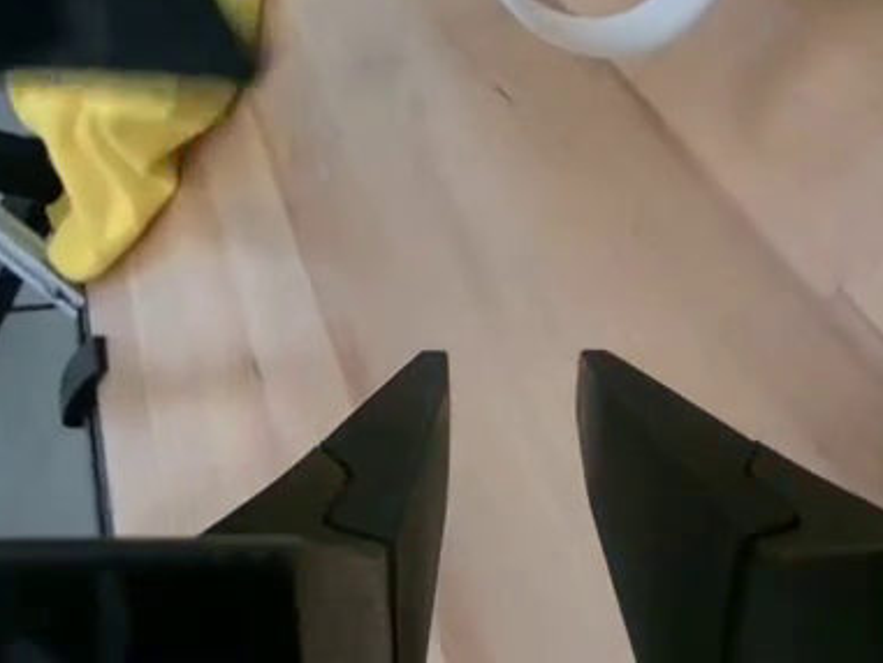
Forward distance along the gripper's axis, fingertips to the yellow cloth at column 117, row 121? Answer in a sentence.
Only counting the approach direction, the yellow cloth is forward of the fingertip plane by 0.266 m.
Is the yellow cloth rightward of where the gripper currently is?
No
